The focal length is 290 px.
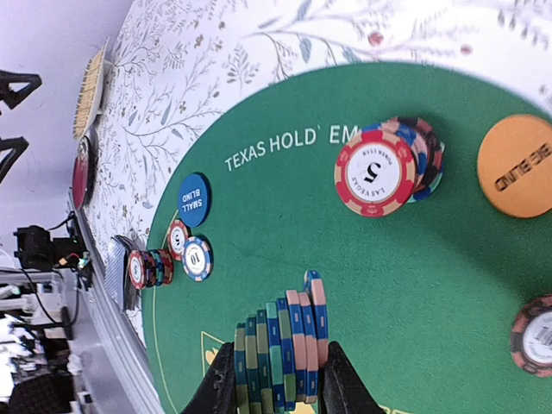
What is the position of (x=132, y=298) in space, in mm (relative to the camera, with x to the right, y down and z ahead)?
(-186, 120, 334)

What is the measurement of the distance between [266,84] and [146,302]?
0.286m

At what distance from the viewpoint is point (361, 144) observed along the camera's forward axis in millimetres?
131

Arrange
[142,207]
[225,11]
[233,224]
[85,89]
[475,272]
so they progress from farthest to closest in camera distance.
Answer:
1. [85,89]
2. [142,207]
3. [225,11]
4. [233,224]
5. [475,272]

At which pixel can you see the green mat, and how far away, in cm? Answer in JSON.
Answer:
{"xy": [414, 285], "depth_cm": 14.0}

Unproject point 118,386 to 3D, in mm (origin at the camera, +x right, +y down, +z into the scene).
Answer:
(-300, 343, 427)

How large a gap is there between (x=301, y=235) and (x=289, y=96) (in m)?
0.097

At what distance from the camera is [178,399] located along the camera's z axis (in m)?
0.284

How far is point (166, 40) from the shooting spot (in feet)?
1.105

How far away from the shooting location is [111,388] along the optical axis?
46.0cm

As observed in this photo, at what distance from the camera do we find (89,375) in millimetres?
591

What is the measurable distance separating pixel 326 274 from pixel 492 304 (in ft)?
0.322

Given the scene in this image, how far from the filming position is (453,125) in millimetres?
130

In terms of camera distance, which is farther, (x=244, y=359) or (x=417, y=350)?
(x=417, y=350)

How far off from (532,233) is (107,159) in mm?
546

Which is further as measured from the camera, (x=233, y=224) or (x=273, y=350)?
(x=233, y=224)

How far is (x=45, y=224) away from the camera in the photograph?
66.0 centimetres

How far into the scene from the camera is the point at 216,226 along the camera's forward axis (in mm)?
240
